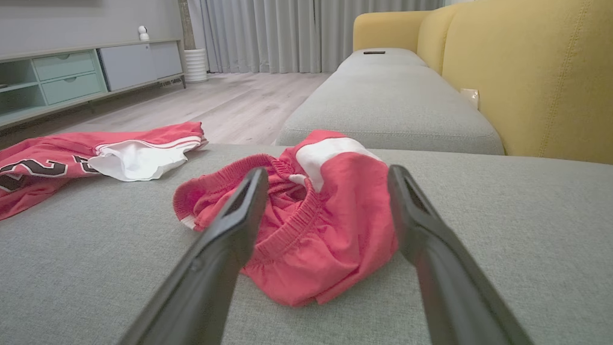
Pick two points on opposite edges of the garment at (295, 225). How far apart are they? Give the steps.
Actual size ≈ 13.9 cm
Opposite edges: (267, 155), (327, 302)
Size in the image = √((327 − 267)² + (302 − 155)²) = 159 px
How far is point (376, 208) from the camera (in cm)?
23.6
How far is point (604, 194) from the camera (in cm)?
35.2
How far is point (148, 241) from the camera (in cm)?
29.4
